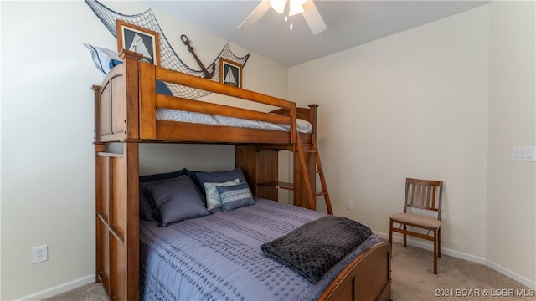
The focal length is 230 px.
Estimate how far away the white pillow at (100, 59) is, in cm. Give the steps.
Edges: (84, 43), (107, 73)
Real span ≈ 31.9 cm
Span in the image = √((107 − 84)² + (73 − 43)²) = 38 px
Depth = focal length × real span / span in the image = 230 × 31.9 / 38 = 193.1 cm
